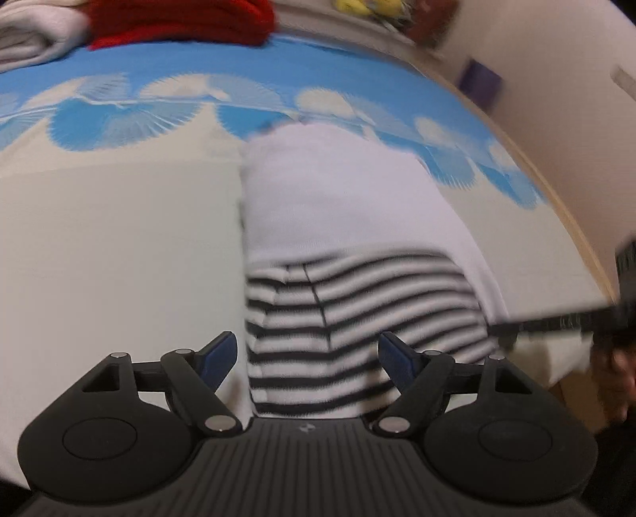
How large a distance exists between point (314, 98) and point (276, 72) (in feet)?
0.45

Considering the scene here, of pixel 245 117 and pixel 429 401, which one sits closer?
pixel 429 401

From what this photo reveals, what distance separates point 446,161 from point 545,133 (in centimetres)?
100.0

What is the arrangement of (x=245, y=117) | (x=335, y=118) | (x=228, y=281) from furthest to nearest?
(x=335, y=118) > (x=245, y=117) > (x=228, y=281)

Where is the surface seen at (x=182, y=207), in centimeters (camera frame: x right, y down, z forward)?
(-12.2, -5.6, 25.5)

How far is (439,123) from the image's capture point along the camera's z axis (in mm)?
656

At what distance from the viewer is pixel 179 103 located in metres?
0.37

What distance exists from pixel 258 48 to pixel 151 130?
528 mm

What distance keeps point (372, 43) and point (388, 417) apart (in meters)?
1.57

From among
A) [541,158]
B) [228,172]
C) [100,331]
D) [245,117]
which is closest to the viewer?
[100,331]

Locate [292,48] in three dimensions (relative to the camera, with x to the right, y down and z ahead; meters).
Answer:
(-0.058, -0.653, 0.702)

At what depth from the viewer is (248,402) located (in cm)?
17.0

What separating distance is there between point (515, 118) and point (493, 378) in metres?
1.59

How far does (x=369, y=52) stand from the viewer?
96.5 centimetres

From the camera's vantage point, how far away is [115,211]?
231 mm

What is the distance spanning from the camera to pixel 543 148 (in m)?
0.97

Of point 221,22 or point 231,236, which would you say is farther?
point 221,22

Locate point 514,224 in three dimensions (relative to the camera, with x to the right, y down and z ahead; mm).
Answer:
(402, -85, 479)

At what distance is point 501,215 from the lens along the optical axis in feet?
1.56

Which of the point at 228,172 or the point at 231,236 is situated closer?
the point at 231,236

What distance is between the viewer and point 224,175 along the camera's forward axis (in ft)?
0.97

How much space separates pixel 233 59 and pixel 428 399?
73.2 centimetres

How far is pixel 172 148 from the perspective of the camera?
0.30 metres
